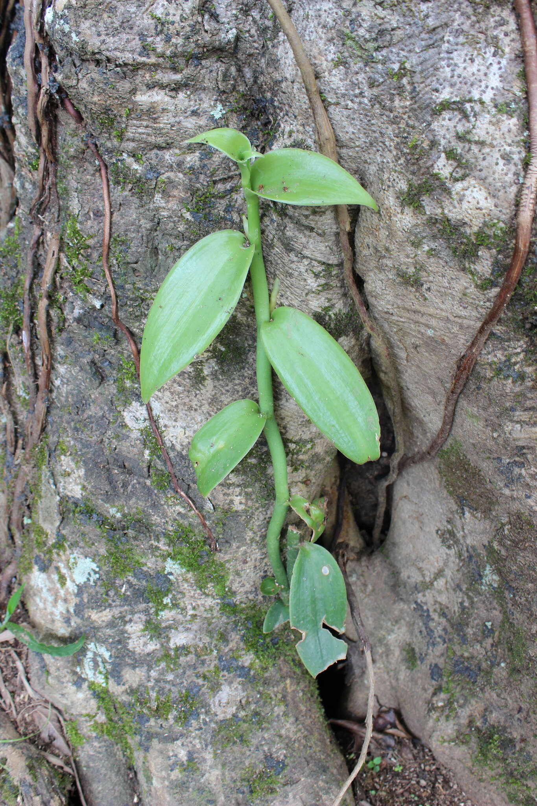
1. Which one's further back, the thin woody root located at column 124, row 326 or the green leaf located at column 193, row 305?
The thin woody root
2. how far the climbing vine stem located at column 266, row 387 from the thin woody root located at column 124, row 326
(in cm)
13.2 centimetres
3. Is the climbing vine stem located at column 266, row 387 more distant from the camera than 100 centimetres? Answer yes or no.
No
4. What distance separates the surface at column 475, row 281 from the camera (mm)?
455 millimetres
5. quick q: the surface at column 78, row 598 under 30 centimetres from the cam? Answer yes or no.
No
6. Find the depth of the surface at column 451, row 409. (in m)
0.540 metres
